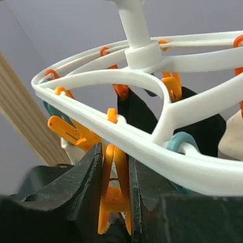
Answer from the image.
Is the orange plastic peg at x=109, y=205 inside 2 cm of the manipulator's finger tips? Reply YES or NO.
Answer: NO
